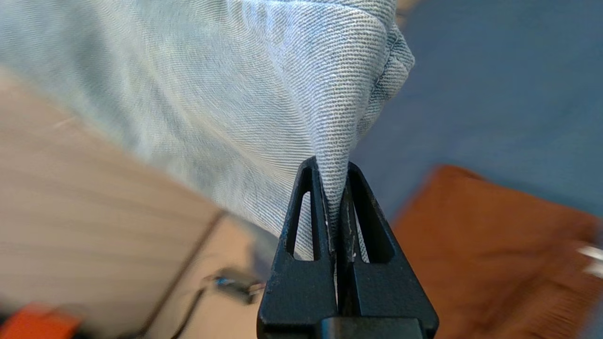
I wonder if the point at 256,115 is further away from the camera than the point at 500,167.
No.
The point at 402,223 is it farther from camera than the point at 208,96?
Yes.
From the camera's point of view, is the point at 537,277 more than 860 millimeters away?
No.
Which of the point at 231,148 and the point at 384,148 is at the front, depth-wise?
The point at 231,148.
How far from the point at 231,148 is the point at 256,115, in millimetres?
~36 millimeters.
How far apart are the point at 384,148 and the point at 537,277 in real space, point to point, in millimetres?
~303 millimeters.
